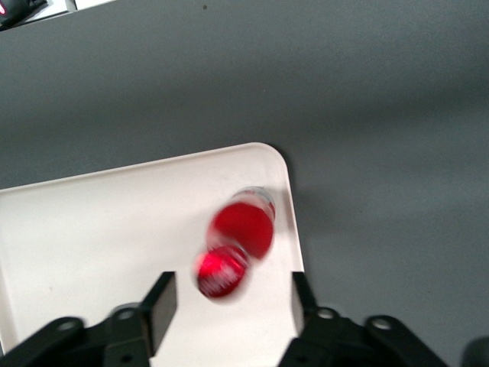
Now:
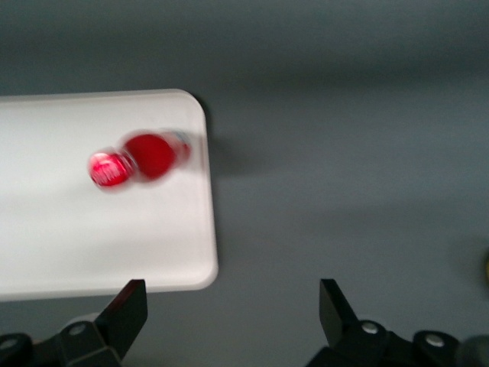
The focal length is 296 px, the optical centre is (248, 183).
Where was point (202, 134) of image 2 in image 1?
[286, 189]
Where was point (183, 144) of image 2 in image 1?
[269, 204]
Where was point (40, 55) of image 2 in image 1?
[106, 126]
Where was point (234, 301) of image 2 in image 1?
out of view
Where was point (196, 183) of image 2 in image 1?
[285, 247]
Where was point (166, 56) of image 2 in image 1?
[238, 107]
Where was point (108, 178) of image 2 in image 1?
[221, 285]
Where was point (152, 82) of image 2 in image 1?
[224, 138]
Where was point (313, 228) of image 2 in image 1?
[433, 289]
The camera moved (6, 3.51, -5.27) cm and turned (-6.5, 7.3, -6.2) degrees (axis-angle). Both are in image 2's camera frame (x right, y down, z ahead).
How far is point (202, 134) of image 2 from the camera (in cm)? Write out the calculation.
In image 1: (286, 189)
Lens distortion: small
Without the rotation = (286, 189) rotated by (6.5, -7.3, 6.2) degrees = (249, 157)
Shift in x = 249 - 202 = 47 px
Pixels from centre = 249 - 248 = 1 px
Depth = (focal length * move right - pixels from centre * move ahead) / shift = (296 * 6 - 1 * (-5.27)) / 47 = (1776 - (-5.27)) / 47 = 1781.27 / 47 = 37.9 cm
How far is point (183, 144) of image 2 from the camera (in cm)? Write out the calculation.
In image 1: (269, 204)
Lens distortion: small
Without the rotation = (269, 204) rotated by (6.5, -7.3, 6.2) degrees = (231, 170)
Shift in x = 231 - 183 = 48 px
Pixels from centre = 231 - 248 = -17 px
Depth = (focal length * move right - pixels from centre * move ahead) / shift = (296 * 6 - (-17) * (-5.27)) / 48 = (1776 - 89.59) / 48 = 1686.41 / 48 = 35.1 cm
